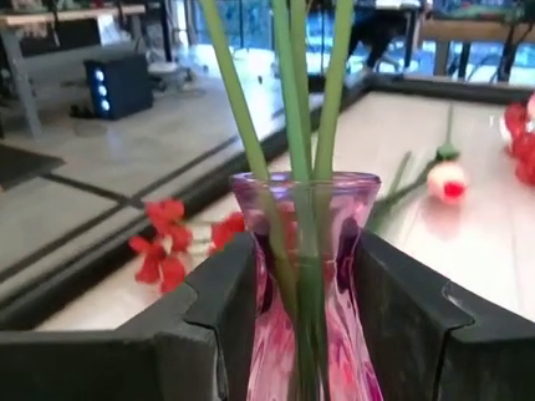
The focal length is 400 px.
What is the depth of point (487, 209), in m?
0.332
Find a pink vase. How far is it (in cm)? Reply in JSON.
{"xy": [347, 193], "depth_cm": 9.3}
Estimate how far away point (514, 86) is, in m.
0.645
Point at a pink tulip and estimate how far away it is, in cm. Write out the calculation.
Location: (447, 184)
Edges: (427, 183), (465, 183)
Size in the image = 465 − 427 = 38 px
Real size ≈ 2.9 cm
Depth = focal length × real size ÷ size in the image = 400 × 2.9 ÷ 38 = 30.5 cm
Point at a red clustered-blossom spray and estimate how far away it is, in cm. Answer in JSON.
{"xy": [162, 268], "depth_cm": 24.4}
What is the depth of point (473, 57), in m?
2.170
